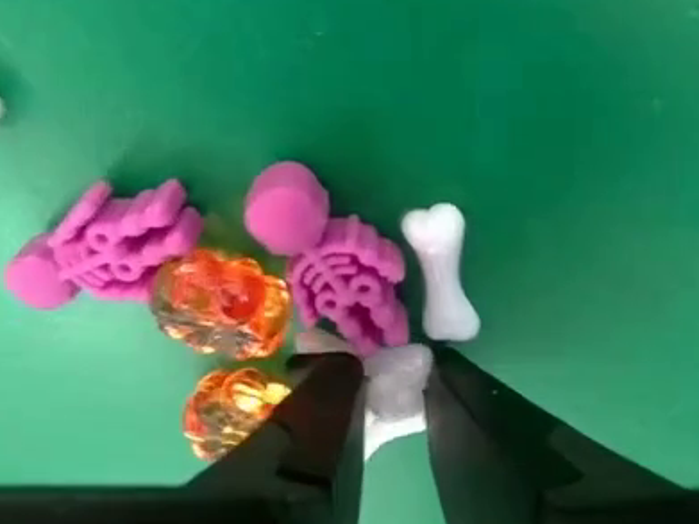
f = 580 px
Question: Which object lies further away from the lens, the spot at <211, 181> or the spot at <18, 380>?
Answer: the spot at <18, 380>

Question: Camera-to-spot at <594, 36> range? Give it in cm.
Answer: about 7.8 centimetres

Question: What's the depth of the spot at <183, 263> in this frame? Give it in cm.
Answer: about 9.5 centimetres

Question: If I'm looking through this camera, how far away is the spot at <437, 90>? Give it in cm.
Answer: about 8.5 centimetres

Question: Straight-line distance, the spot at <111, 54> to the spot at <18, 380>? Give it in cm.
Answer: about 8.7 centimetres

Question: Could you check if the spot at <608, 292> is closer to the camera than 20 centimetres?
Answer: yes

Question: Tell me the distance between the spot at <183, 263> and the spot at <211, 181>. Give it in cm.
Answer: about 1.5 centimetres

Question: Checking: how far is the spot at <111, 54> from my camera right now? Give it in cm.
Answer: about 8.9 centimetres

